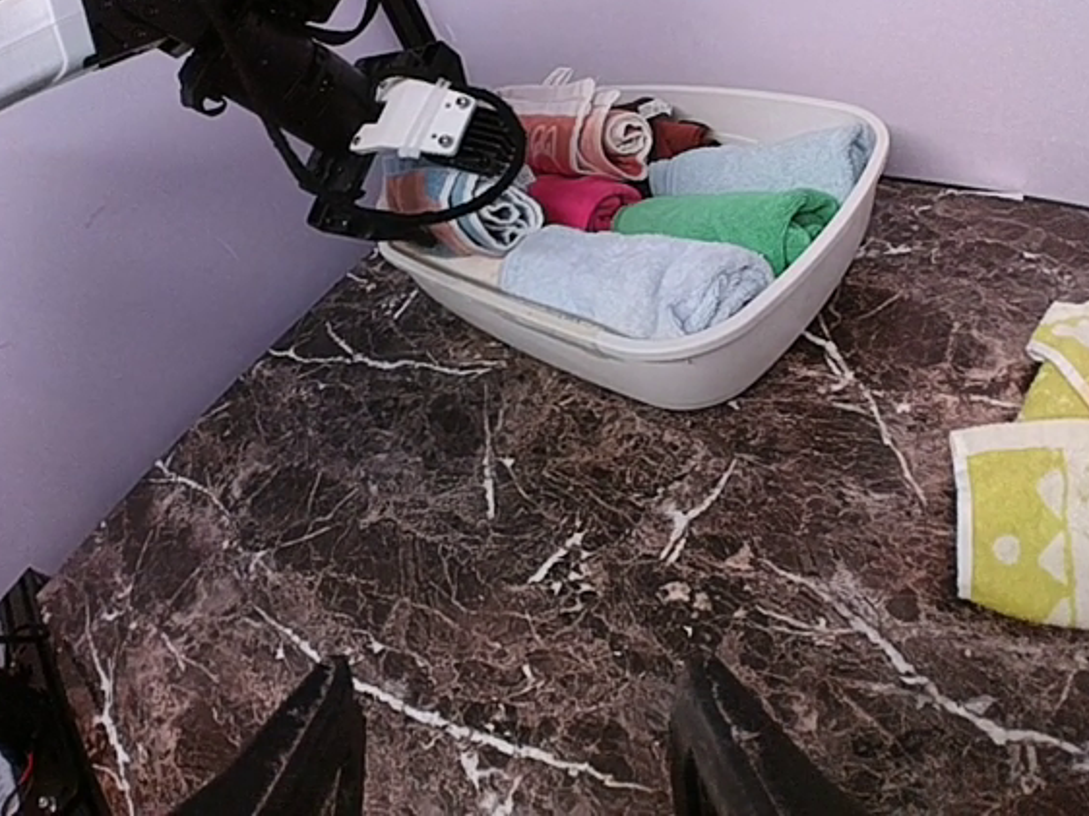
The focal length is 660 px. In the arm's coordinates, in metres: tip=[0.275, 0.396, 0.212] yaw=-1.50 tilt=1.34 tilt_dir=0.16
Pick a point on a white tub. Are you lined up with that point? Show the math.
White tub: at (694, 371)
Spot straight below the gripper: below the picture
Gap right in the picture ≈ 0.041 m
Gap up in the picture ≈ 0.212 m
Picture right, in the arm's axes = (cos(yaw), sin(yaw)) = (cos(-1.50), sin(-1.50)) = (0.071, -0.997)
Picture up, in the arm's axes = (-sin(yaw), cos(yaw)) = (0.997, 0.071)
Move = gap right * picture right + gap up * picture up = 0.041 * (0.071, -0.997) + 0.212 * (0.997, 0.071) = (0.214, -0.026) m
Target = tip + move = (0.275, 0.396) + (0.214, -0.026) = (0.489, 0.370) m
Length of the move = sqrt(0.214^2 + (-0.026)^2) = 0.216 m
Lined up (within 0.02 m)? 0.216 >= 0.02, so no
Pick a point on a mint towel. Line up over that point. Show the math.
Mint towel: at (776, 225)
Spot straight below the gripper: below the picture
Gap right in the picture ≈ 0.109 m
Gap up in the picture ≈ 0.268 m
Picture right, in the arm's axes = (cos(yaw), sin(yaw)) = (cos(-1.50), sin(-1.50)) = (0.071, -0.997)
Picture up, in the arm's axes = (-sin(yaw), cos(yaw)) = (0.997, 0.071)
Move = gap right * picture right + gap up * picture up = 0.109 * (0.071, -0.997) + 0.268 * (0.997, 0.071) = (0.275, -0.090) m
Target = tip + move = (0.275, 0.396) + (0.275, -0.090) = (0.550, 0.306) m
Length of the move = sqrt(0.275^2 + (-0.090)^2) = 0.289 m
Lined up to begin with (within 0.02 m)? 0.289 >= 0.02, so no
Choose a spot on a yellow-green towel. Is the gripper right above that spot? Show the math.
Yellow-green towel: at (1057, 485)
Spot straight below the gripper: below the picture
Gap right in the picture ≈ 0.196 m
Gap up in the picture ≈ 0.099 m
Picture right, in the arm's axes = (cos(yaw), sin(yaw)) = (cos(-1.50), sin(-1.50)) = (0.071, -0.997)
Picture up, in the arm's axes = (-sin(yaw), cos(yaw)) = (0.997, 0.071)
Move = gap right * picture right + gap up * picture up = 0.196 * (0.071, -0.997) + 0.099 * (0.997, 0.071) = (0.113, -0.188) m
Target = tip + move = (0.275, 0.396) + (0.113, -0.188) = (0.388, 0.208) m
Length of the move = sqrt(0.113^2 + (-0.188)^2) = 0.219 m
Lined up (within 0.02 m)? 0.219 >= 0.02, so no
